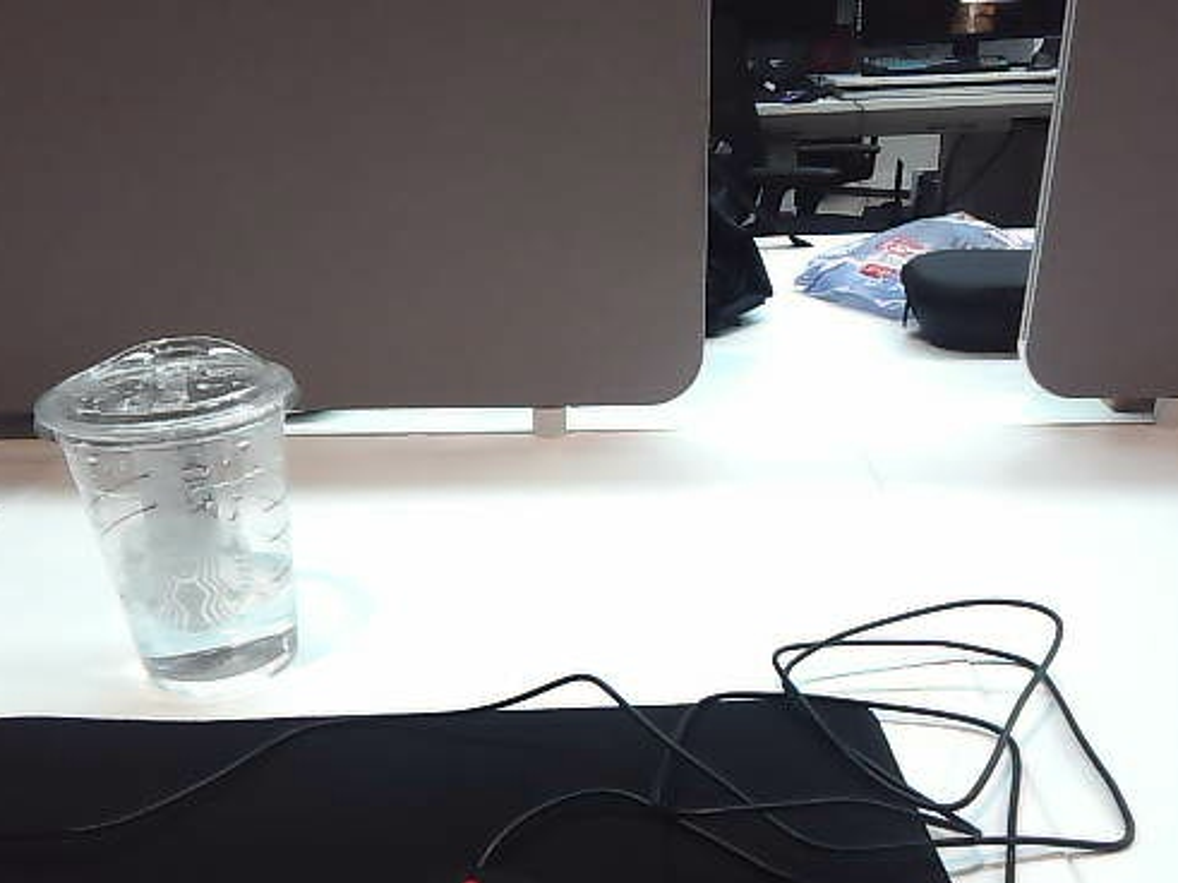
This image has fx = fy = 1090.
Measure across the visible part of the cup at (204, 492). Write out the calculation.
Physical size ~ 14.4 cm
Edges: (139, 347), (283, 666)
Size in pixels = sqrt((283 - 139)**2 + (666 - 347)**2) = 350 px
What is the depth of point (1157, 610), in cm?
49.3
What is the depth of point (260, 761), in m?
0.402
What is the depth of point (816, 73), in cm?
383.0
